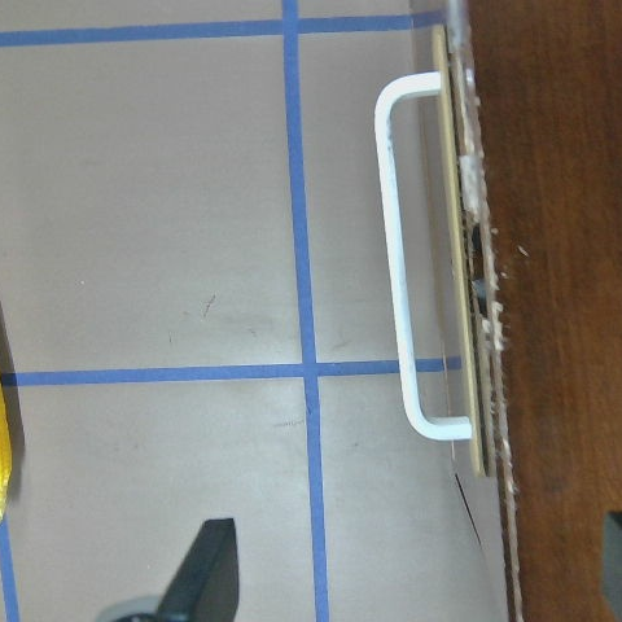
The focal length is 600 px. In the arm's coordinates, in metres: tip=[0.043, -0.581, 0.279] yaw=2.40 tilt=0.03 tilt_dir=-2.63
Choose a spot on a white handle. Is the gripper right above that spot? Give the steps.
White handle: pixel (419, 84)
Where the gripper would land: (385, 357)
Offset right in the image: about 0.013 m
Offset up in the image: about 0.149 m
Image right, in the arm's axes = (cos(yaw), sin(yaw)) = (cos(2.40), sin(2.40)) = (-0.737, 0.675)
Image up, in the arm's axes = (-sin(yaw), cos(yaw)) = (-0.675, -0.737)
Move = offset right * image right + offset up * image up = 0.013 * (-0.737, 0.675) + 0.149 * (-0.675, -0.737) = (-0.110, -0.101) m
Target = tip + move = (0.043, -0.581) + (-0.110, -0.101) = (-0.067, -0.682) m
Distance to move = sqrt((-0.110)^2 + (-0.101)^2) = 0.149 m
Lined up (within 0.02 m)? 0.149 >= 0.02, so no
